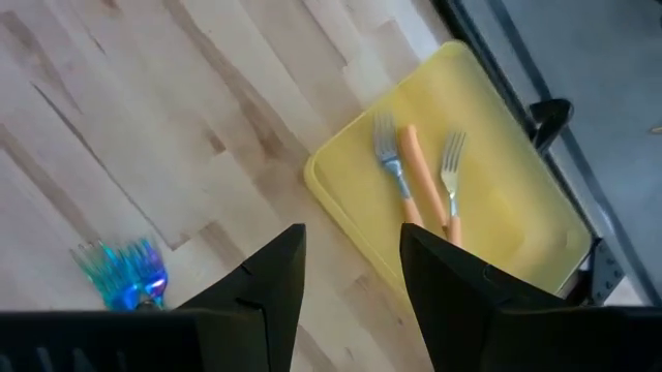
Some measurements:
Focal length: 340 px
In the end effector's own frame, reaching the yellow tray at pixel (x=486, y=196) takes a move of 6.5 inches to the right, 3.6 inches down and 10.1 inches forward.
